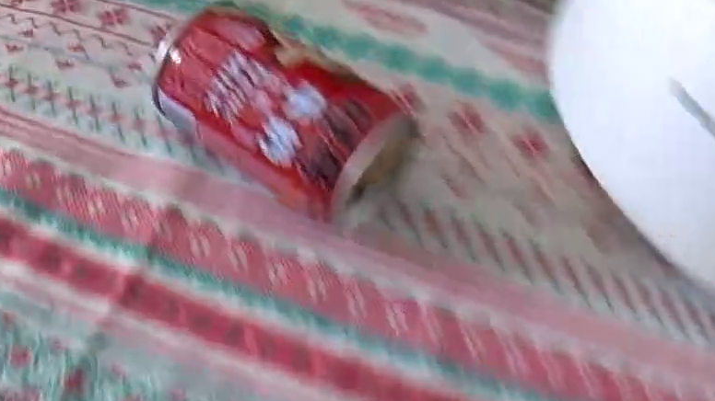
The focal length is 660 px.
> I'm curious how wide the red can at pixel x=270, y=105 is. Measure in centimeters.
approx. 4 centimeters
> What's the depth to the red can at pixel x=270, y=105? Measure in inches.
approx. 8 inches
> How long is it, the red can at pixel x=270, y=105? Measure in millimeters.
approx. 89 millimeters
